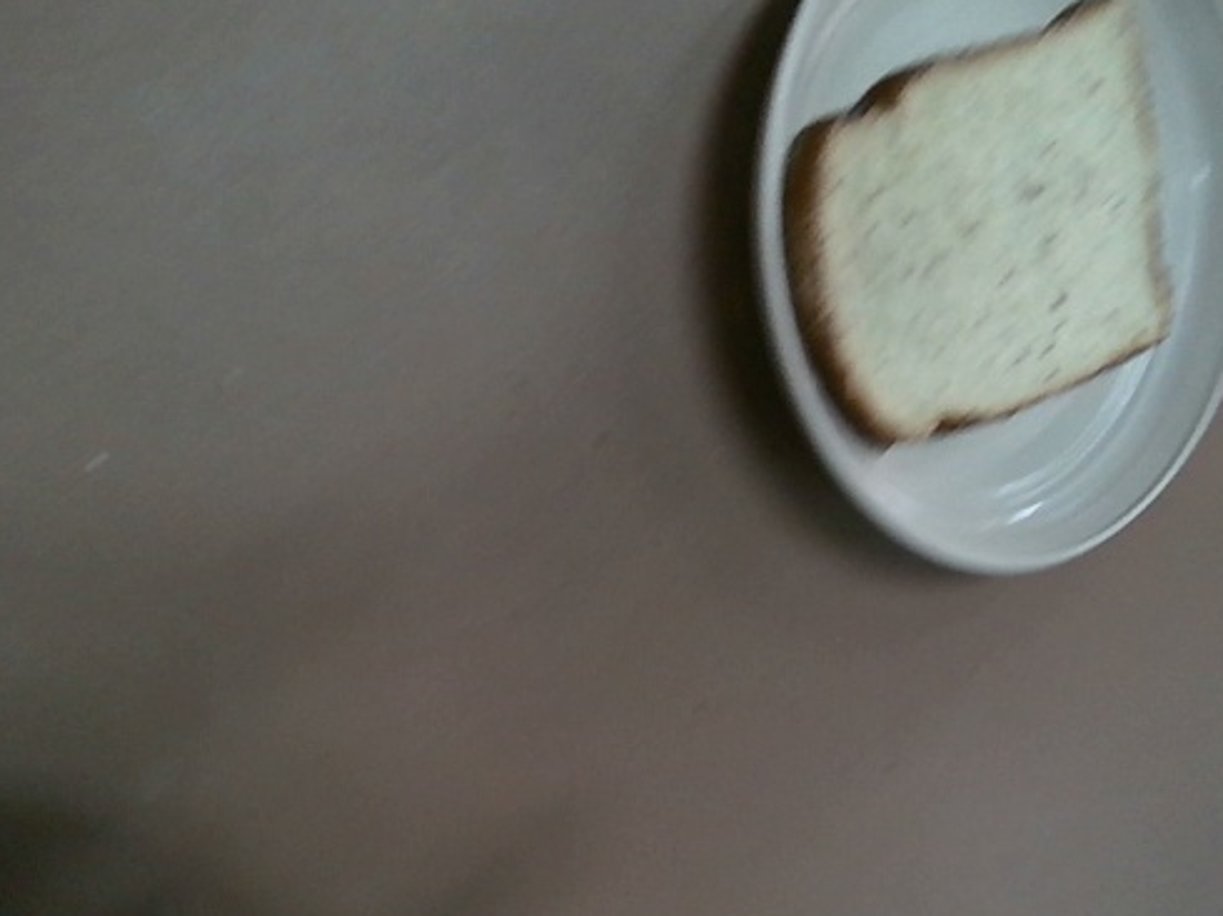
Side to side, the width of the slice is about 104 mm.
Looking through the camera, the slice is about 274 mm away.
